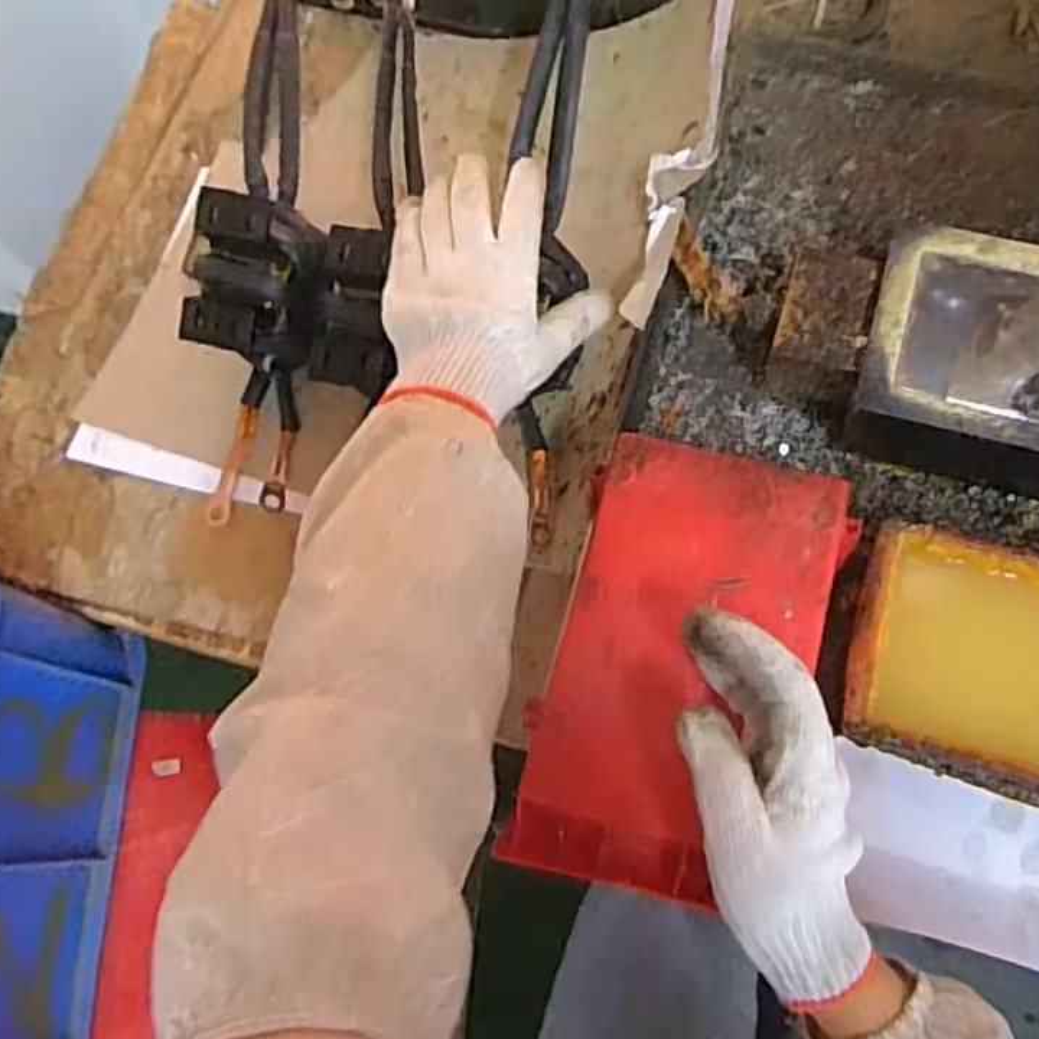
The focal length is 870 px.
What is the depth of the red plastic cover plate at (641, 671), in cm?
46.7
